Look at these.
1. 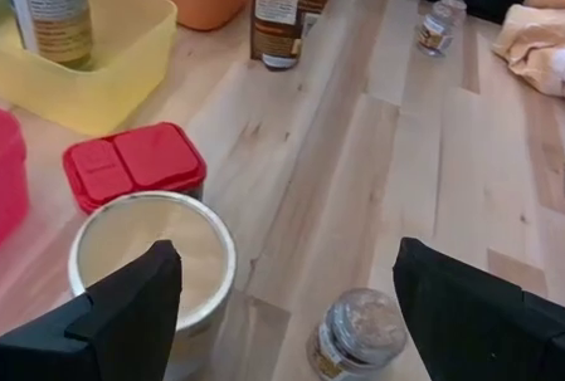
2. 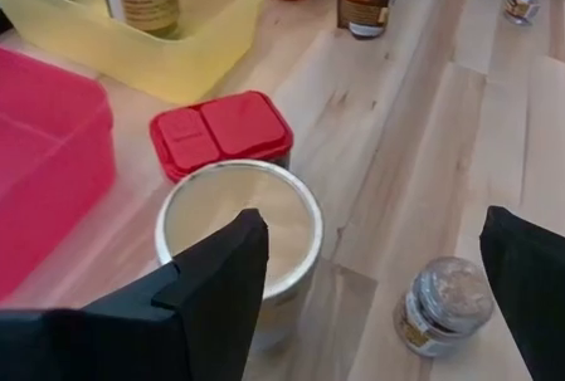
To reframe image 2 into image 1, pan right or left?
right

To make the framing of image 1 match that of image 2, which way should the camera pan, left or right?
left

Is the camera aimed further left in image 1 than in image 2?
no

